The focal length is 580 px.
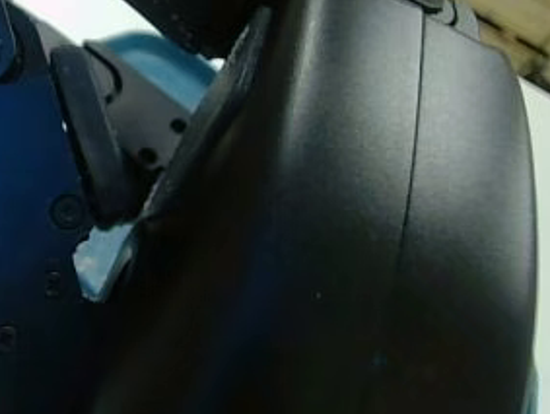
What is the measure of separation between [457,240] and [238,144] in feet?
0.075

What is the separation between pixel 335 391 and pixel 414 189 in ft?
0.072

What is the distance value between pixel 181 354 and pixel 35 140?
0.031m

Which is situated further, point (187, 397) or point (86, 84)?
point (86, 84)

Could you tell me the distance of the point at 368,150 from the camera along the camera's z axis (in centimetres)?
6.5

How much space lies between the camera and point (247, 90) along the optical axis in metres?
0.067

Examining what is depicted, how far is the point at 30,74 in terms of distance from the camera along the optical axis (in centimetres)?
6.8

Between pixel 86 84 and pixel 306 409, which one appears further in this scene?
pixel 86 84

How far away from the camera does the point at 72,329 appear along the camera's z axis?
0.230 ft

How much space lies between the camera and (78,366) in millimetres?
70

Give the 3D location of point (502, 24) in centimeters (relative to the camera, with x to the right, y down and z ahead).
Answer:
(109.8, -91.2, 314.9)

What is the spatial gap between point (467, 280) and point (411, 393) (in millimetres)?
13

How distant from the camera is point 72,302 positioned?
70 mm

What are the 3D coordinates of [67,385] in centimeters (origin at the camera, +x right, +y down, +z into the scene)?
(-2.4, 2.1, 7.0)

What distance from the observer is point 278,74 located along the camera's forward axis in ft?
0.217

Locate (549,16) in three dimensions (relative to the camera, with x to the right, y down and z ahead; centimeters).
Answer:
(128.9, -93.0, 311.7)

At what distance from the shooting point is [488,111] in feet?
0.251

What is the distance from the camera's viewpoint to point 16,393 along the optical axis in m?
0.069

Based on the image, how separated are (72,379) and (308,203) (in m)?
0.036
